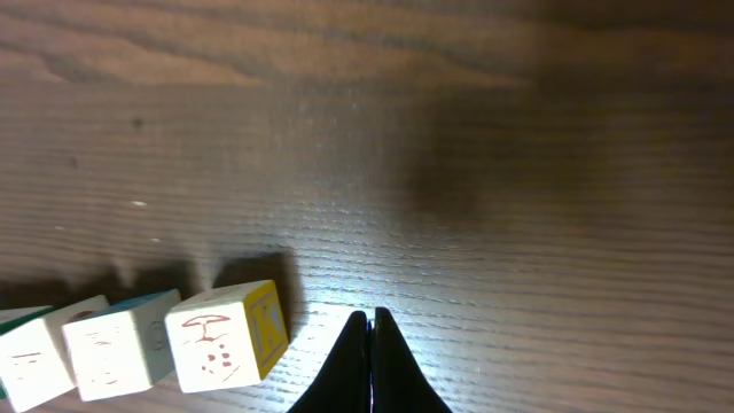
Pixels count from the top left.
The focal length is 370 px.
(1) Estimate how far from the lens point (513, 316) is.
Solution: ~14.1 cm
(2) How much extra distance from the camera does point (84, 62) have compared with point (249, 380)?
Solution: ~3.7 cm
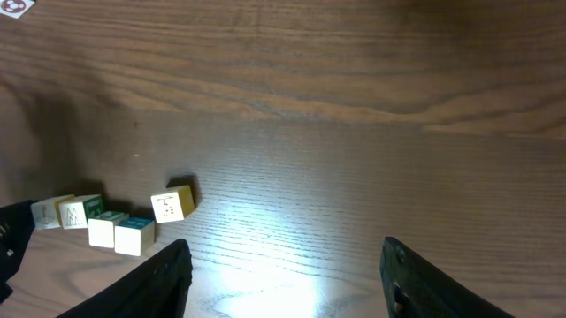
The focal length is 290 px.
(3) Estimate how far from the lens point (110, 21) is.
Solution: ~30.5 cm
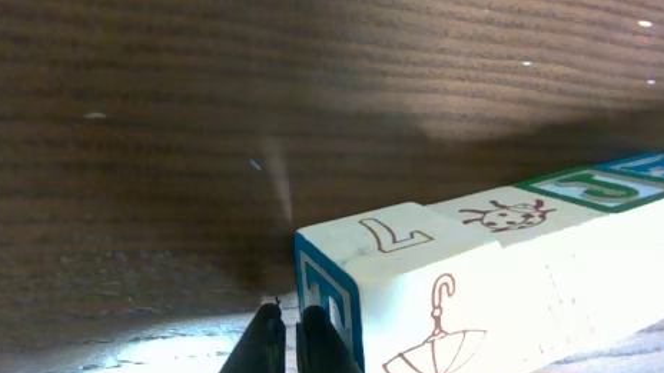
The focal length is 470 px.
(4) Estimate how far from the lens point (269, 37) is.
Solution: ~9.0 cm
